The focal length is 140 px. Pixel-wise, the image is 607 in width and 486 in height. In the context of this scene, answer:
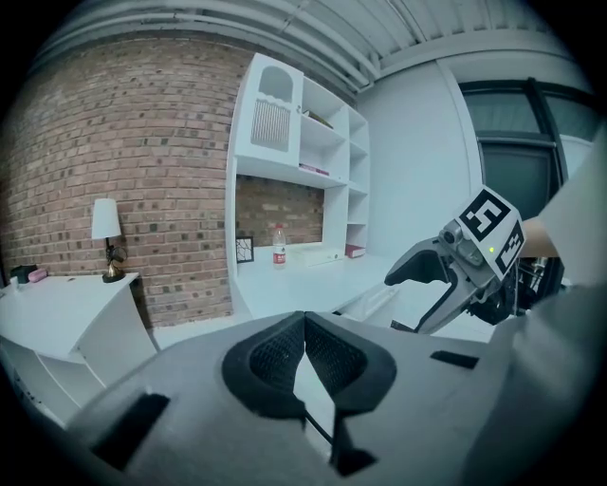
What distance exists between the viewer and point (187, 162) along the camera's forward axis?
59.8 cm

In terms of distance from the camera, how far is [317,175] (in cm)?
75.8

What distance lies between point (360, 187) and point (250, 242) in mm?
867

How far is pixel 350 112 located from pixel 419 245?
1.243 m

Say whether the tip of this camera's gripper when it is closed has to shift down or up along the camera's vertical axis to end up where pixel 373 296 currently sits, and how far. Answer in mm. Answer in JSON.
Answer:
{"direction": "down", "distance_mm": 189}

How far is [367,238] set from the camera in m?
1.176

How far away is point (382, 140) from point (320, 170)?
0.845 m

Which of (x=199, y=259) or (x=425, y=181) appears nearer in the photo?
(x=199, y=259)

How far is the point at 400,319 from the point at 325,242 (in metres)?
1.043

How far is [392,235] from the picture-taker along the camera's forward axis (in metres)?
1.055

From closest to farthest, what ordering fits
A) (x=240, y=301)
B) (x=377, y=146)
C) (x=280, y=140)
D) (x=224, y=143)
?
(x=240, y=301) → (x=280, y=140) → (x=224, y=143) → (x=377, y=146)

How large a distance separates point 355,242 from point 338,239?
0.875 ft

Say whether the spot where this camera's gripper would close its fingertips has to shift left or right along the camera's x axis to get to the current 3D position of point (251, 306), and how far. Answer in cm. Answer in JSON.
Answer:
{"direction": "left", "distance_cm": 16.4}

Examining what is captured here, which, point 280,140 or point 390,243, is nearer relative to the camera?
point 280,140

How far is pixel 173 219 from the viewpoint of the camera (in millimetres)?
609

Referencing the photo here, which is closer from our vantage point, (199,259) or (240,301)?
(240,301)

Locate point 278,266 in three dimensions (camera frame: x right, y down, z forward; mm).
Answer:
(-128, 121, 702)

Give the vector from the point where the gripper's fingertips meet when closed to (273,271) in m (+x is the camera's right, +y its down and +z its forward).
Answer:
(-0.160, 0.091, 0.589)

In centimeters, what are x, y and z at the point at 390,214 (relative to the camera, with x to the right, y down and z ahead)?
(69.9, -22.8, 105.2)

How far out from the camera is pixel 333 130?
0.765 m

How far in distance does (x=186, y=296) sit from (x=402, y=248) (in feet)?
5.096

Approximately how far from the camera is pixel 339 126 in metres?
0.885

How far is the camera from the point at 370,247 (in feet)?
3.829

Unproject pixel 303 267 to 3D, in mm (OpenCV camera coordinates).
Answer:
(-6, 139, 779)

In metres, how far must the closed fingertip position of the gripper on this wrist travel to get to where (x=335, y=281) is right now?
0.529

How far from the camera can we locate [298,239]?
1117mm

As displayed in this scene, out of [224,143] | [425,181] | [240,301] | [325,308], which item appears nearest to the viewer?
[325,308]
